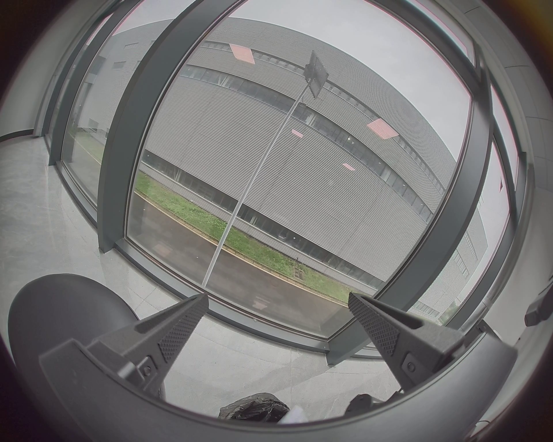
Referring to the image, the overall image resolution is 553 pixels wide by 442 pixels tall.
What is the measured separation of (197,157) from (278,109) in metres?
0.356

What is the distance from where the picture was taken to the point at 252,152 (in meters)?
0.503

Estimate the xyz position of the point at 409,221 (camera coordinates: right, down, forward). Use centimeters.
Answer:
(59.9, -0.4, 53.9)

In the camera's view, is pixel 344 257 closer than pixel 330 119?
No

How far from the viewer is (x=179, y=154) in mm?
507

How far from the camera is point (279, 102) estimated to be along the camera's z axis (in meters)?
0.447

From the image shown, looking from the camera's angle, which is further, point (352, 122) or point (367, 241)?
point (367, 241)

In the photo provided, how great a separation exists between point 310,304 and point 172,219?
0.793 m

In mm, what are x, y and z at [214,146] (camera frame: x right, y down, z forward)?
(-234, -283, 499)

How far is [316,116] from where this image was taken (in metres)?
0.452

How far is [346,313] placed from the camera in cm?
72.6

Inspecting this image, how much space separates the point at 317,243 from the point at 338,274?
19.9cm

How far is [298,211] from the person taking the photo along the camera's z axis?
558mm

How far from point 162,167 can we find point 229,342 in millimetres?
849

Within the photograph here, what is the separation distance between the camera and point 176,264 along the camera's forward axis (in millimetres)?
664

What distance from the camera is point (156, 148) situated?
0.497 meters

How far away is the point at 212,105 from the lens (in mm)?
450

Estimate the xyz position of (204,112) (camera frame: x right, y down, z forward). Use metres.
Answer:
(-0.280, -0.421, 0.459)

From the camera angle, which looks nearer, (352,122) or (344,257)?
(352,122)

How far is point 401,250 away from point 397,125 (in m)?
0.557

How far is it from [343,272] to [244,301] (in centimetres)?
51.5
